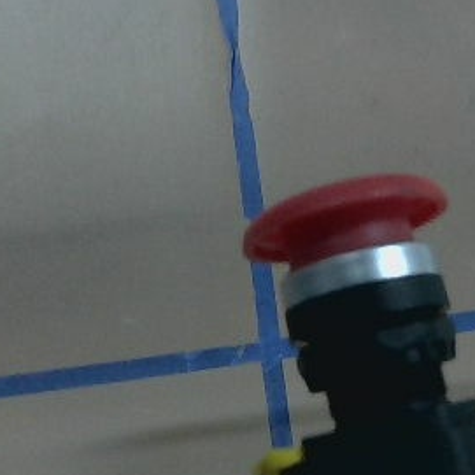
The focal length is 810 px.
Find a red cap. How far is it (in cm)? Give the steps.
Position in the image: (342, 216)
Edge pixels: (243, 242), (444, 194)
Size in pixels = √((444 − 243)² + (242 − 194)²) = 207 px
Real size ≈ 4.2 cm
Depth = focal length × real size ÷ size in pixels = 810 × 4.2 ÷ 207 = 16.4 cm
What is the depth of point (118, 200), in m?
0.39
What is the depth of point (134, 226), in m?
0.39
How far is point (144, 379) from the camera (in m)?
0.38
